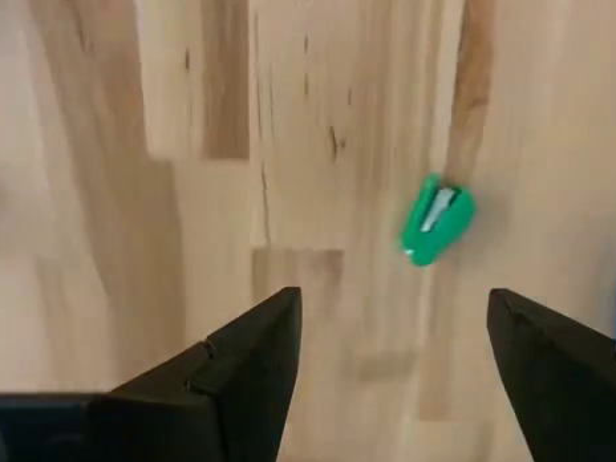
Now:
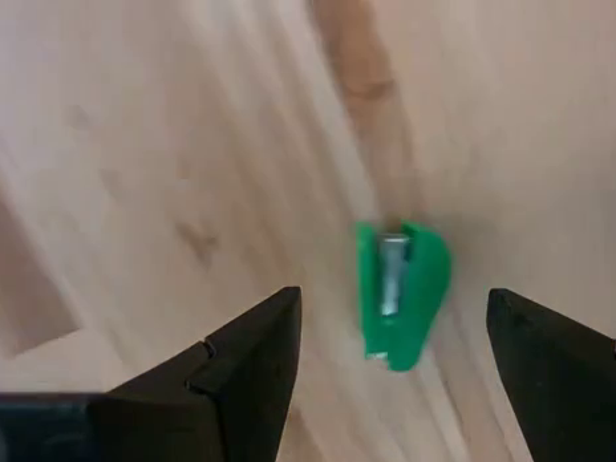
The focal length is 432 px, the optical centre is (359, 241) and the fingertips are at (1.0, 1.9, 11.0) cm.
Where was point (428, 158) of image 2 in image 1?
[486, 152]
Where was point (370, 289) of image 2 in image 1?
[420, 212]
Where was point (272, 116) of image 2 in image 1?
[410, 93]
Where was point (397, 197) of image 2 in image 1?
[459, 166]
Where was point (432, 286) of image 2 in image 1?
[456, 224]
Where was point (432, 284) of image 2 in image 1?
[457, 223]
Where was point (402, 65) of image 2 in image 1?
[496, 92]
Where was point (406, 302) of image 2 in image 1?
[438, 227]
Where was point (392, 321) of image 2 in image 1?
[424, 235]
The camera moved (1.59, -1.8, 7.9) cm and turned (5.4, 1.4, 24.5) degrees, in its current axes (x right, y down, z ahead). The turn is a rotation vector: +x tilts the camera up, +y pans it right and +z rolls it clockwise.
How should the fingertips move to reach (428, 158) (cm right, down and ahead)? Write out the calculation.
In image 1: (486, 152)
Lens distortion: small
Corrected for the turn = (486, 152) rotated by (-5.4, -1.4, -24.5) degrees = (434, 152)
Disparity in x = 434 - 428 = 6 px, too small to triangulate
Depth by eye ~ 12.4 cm
Right of the camera = (x - centre x) * depth / focal length = (428 - 359) * 12.4 / 432 = 2.0 cm
Down from the camera = (y - centre y) * depth / focal length = (158 - 241) * 12.4 / 432 = -2.4 cm
From the fingertips = (right, down, depth) - fingertips = (2.0, -2.4, 12.4) - (1.0, 1.9, 11.0) = (1.0, -4.3, 1.4) cm
If I closed now, would that point be between the fingertips? no
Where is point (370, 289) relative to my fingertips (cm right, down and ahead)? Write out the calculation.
In image 1: (420, 212)
Lens distortion: small
Corrected for the turn = (420, 212) rotated by (-5.4, -1.4, -24.5) degrees = (400, 231)
Disparity in y = 231 - 289 = -58 px
Pixels from centre = 231 - 241 = -10 px
Depth = (focal length * move down - pixels from centre * move ahead) / disparity = (432 * (-1.8) - (-10) * 7.9) / (-58) = (-777.6 - (-79)) / (-58) = -698.6 / (-58) = 12.0 cm
Right of the camera = (x - centre x) * depth / focal length = (370 - 359) * 12.0 / 432 = 0.3 cm
Down from the camera = (y - centre y) * depth / focal length = (289 - 241) * 12.0 / 432 = 1.3 cm
From the fingertips = (right, down, depth) - fingertips = (0.3, 1.3, 12.0) - (1.0, 1.9, 11.0) = (-0.7, -0.6, 1.0) cm
If I closed now, would that point be between the fingertips? maybe
